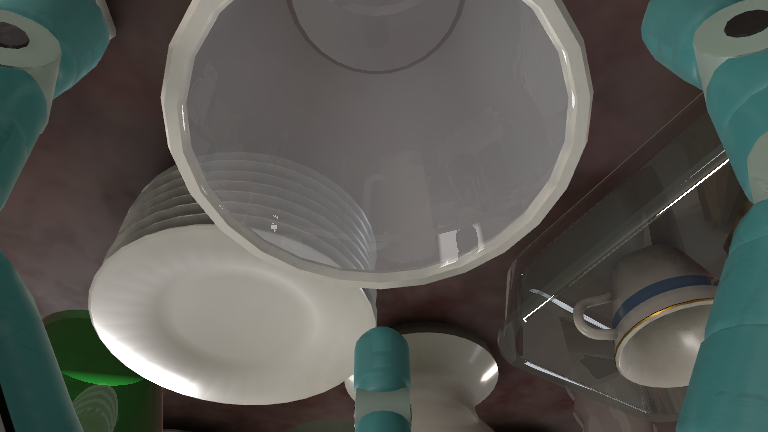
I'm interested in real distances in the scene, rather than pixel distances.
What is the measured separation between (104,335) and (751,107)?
0.947 ft

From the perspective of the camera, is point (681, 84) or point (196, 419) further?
point (196, 419)

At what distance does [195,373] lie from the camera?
1.005 ft

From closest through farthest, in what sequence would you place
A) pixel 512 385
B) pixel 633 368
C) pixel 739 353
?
pixel 739 353
pixel 633 368
pixel 512 385

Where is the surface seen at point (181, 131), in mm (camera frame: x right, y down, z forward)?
(-51, -21, 137)

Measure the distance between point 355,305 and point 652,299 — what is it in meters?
0.163

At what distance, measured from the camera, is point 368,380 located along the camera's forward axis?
166 mm

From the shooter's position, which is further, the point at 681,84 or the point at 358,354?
the point at 681,84

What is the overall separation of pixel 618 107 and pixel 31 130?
0.864ft

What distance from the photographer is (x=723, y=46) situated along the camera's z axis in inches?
3.48

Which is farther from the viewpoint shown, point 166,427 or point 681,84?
point 166,427

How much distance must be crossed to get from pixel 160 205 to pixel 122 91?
6.2 cm

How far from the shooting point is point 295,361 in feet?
0.998

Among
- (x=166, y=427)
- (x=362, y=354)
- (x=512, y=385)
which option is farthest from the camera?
(x=166, y=427)

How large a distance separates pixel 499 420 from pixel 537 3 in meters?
0.427

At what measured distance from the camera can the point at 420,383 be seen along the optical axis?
368mm

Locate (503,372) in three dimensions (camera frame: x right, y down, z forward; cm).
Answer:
(9.4, 12.3, 42.7)

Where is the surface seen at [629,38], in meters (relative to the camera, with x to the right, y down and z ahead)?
(0.114, -0.083, 0.254)

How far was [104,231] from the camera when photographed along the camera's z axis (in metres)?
0.326

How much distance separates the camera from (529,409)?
1.521ft

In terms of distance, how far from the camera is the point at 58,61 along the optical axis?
9.2 cm

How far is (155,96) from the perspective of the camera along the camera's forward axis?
269 mm

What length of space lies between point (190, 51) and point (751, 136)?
4.31 inches
